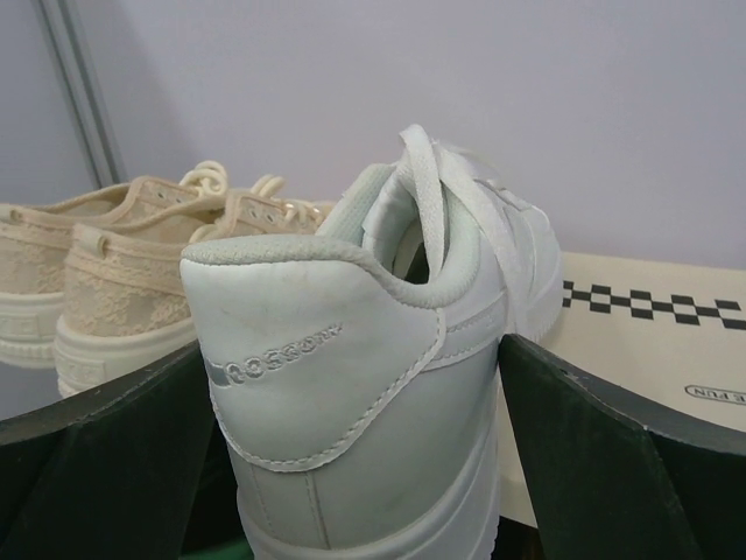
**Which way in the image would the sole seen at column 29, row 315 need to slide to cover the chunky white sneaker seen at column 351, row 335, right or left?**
right

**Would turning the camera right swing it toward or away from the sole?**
away from

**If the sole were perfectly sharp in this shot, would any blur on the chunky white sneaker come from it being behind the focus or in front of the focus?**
in front of the focus

